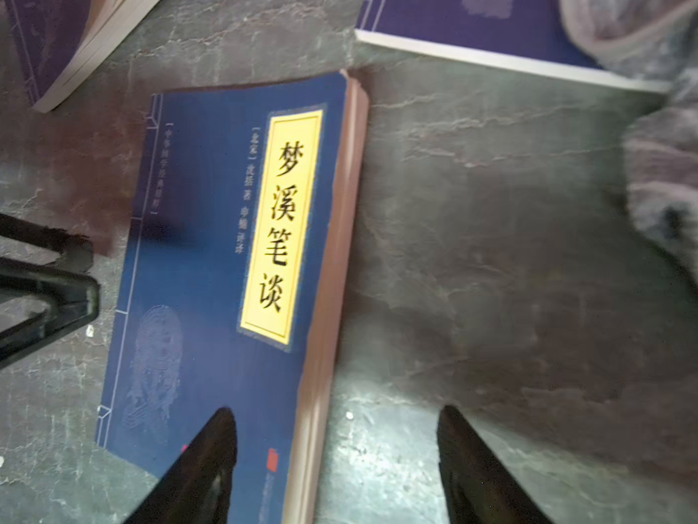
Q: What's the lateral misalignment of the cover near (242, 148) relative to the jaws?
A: Should be 4.7 cm to the left.
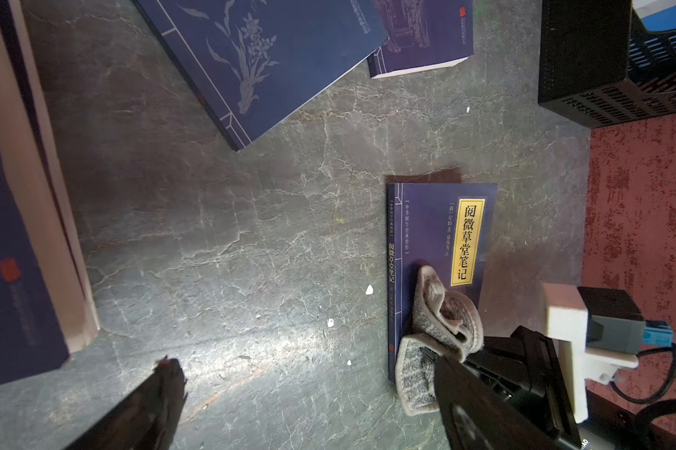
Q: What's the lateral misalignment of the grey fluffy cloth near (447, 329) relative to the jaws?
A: Should be 11.8 cm to the right.
